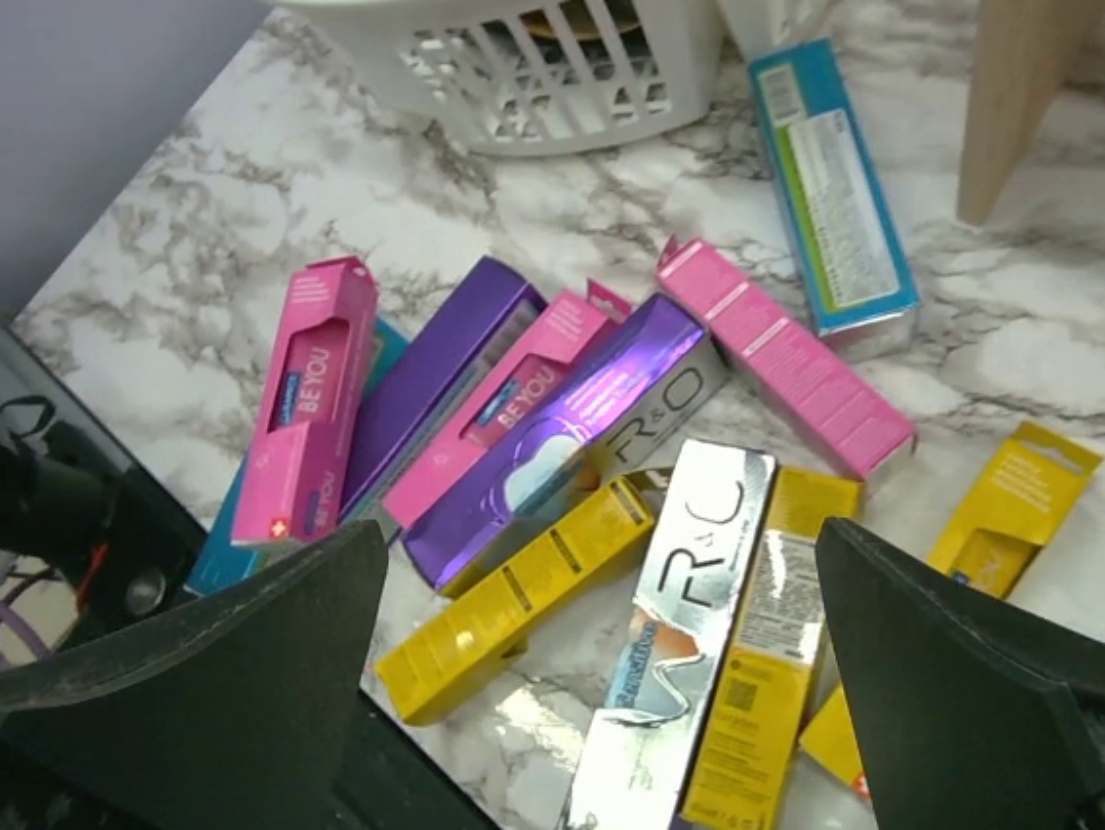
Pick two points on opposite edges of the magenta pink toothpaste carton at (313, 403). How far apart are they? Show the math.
Physical span ≈ 4.8 cm
Edges: (263, 393), (355, 412)
Span in pixels = √((355 − 263)² + (412 − 393)²) = 94 px
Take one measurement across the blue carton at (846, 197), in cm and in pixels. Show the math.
Physical span ≈ 5.0 cm
Edges: (784, 215), (882, 188)
Span in pixels = √((882 − 784)² + (215 − 188)²) = 102 px
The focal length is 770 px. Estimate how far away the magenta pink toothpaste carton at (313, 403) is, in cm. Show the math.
Depth = focal length × physical span ÷ span in pixels = 770 × 4.8 ÷ 94 = 39.3 cm
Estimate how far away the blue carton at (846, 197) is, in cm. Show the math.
Depth = focal length × physical span ÷ span in pixels = 770 × 5.0 ÷ 102 = 37.7 cm
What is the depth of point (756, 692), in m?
0.32
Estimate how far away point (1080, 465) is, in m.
0.33
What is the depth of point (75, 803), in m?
0.07
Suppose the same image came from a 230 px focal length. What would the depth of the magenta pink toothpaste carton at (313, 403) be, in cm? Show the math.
Depth = focal length × physical span ÷ span in pixels = 230 × 4.8 ÷ 94 = 11.7 cm
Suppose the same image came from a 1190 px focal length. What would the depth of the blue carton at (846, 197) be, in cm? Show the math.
Depth = focal length × physical span ÷ span in pixels = 1190 × 5.0 ÷ 102 = 58.3 cm
